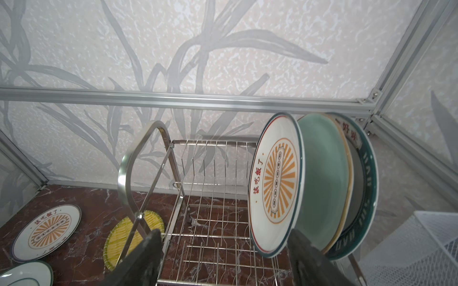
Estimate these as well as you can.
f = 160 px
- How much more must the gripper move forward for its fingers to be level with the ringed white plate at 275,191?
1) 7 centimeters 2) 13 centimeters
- 2) 13 centimeters
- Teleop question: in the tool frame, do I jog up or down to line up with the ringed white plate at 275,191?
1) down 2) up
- 1) down
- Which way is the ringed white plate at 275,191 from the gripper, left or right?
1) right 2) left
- 1) right
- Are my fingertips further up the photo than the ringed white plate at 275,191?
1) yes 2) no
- 2) no
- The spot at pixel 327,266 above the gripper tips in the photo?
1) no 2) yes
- 1) no
